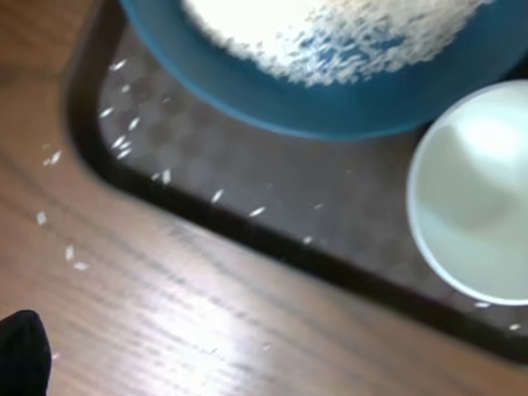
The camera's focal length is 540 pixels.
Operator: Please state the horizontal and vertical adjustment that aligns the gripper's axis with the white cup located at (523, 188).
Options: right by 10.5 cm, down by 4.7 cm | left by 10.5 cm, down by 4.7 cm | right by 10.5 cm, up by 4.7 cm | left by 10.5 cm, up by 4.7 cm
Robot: right by 10.5 cm, down by 4.7 cm
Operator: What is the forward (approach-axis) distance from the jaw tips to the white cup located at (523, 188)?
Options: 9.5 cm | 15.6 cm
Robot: 15.6 cm
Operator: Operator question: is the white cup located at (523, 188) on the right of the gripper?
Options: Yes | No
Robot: Yes
